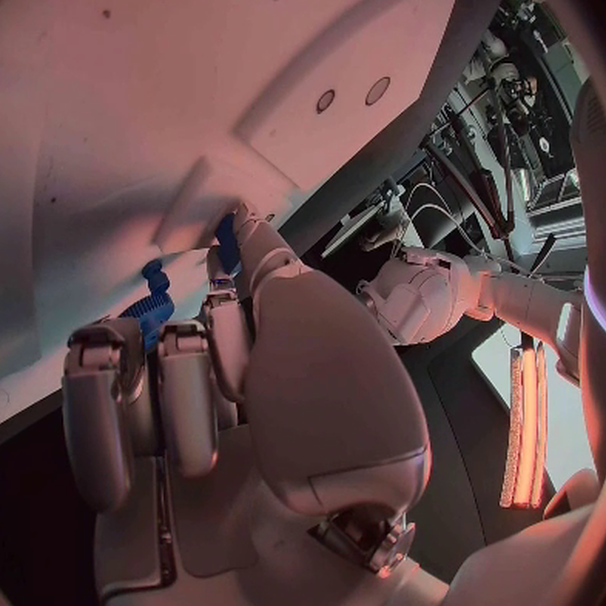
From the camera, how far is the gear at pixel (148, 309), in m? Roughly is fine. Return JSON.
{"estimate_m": 0.13}
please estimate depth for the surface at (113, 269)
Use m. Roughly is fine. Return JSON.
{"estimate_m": 0.08}
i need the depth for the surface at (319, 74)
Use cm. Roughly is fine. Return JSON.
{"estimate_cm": 7}
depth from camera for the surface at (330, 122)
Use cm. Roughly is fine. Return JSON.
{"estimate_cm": 11}
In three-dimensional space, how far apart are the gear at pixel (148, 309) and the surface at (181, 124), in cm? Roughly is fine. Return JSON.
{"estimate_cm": 12}
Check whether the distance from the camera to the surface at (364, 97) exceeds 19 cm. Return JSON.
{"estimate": false}
